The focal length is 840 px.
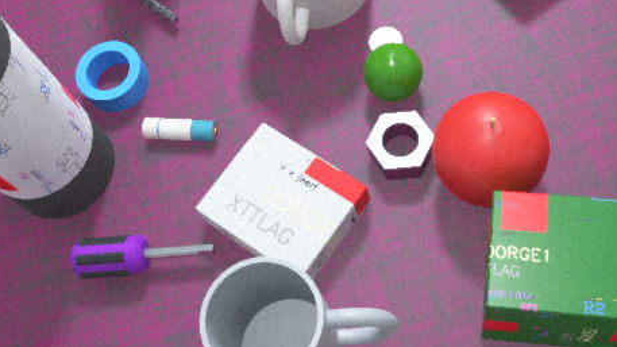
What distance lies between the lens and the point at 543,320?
0.44 meters

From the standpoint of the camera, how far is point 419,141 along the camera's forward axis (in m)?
0.55

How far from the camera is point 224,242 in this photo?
552 mm

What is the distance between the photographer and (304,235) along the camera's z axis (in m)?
0.52

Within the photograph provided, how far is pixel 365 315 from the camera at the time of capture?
0.44 m
